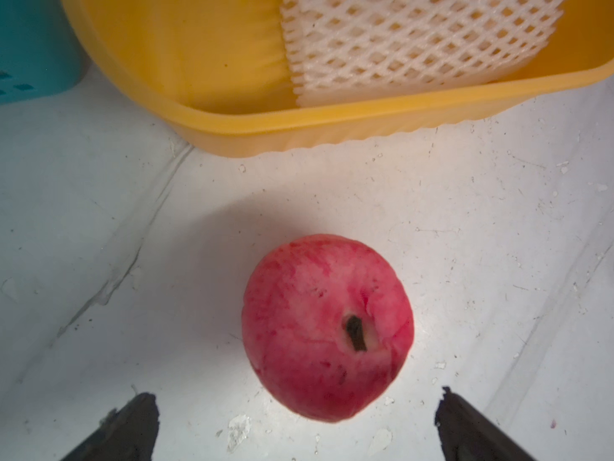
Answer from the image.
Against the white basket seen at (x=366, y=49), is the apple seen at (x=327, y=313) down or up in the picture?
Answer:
down
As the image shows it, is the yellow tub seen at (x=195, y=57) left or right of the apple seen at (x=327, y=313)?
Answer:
left
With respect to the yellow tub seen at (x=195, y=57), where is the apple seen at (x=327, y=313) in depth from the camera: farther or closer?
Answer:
closer
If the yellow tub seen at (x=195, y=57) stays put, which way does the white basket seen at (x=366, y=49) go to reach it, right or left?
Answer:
left
